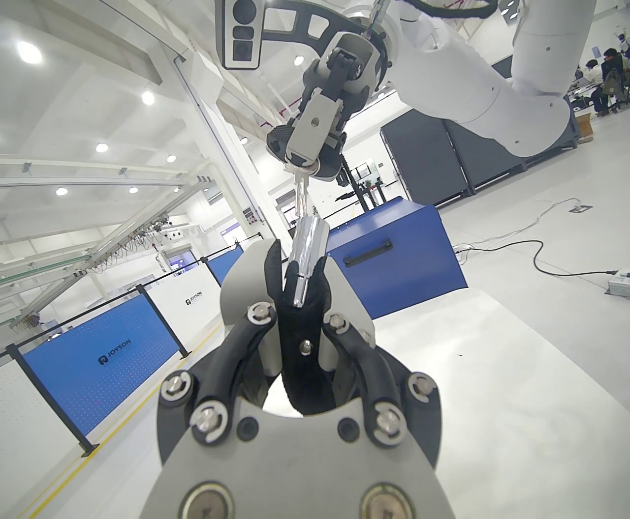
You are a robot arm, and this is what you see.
Tell me the distance between the camera and the surface at column 70, row 353.
2.19 m
How far into the scene is the surface at column 431, row 121, counting from the camera?
3.44 m
Which one is more distant from the lens: the surface at column 204, row 217 or the surface at column 193, row 171?
the surface at column 204, row 217
how far away is the surface at column 142, row 60 from the camera in this shot
3.37 m
From this vantage point, how far off is the surface at column 295, row 346?
0.11 m
